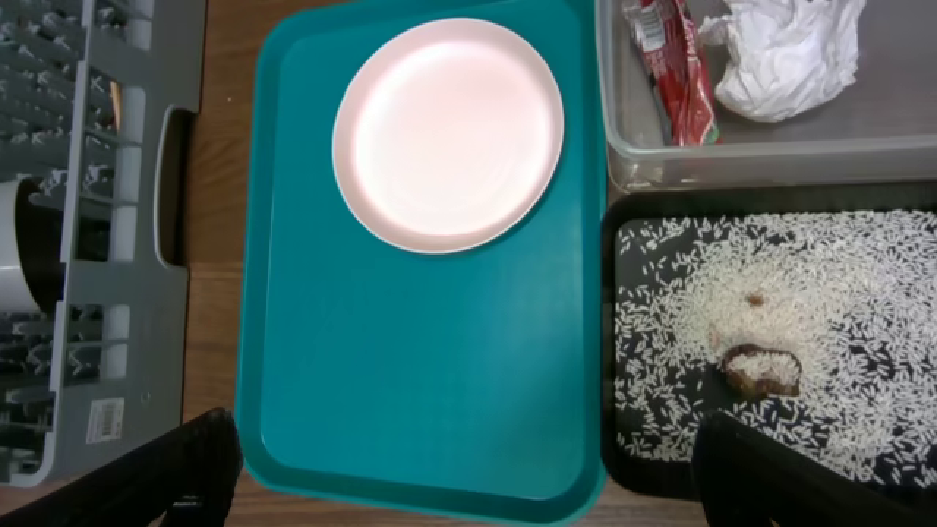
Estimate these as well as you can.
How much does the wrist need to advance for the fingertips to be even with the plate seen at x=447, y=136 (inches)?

12.5 inches.

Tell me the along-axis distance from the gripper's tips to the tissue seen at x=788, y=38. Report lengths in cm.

23.2 centimeters.

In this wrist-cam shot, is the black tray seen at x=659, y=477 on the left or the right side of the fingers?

Right.

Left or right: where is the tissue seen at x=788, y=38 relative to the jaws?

Right.

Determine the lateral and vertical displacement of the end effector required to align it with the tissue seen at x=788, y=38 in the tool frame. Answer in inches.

7.3 inches right, 3.0 inches up.

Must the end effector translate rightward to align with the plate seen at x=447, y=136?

Nope.

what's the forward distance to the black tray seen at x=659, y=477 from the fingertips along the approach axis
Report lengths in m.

0.156 meters.

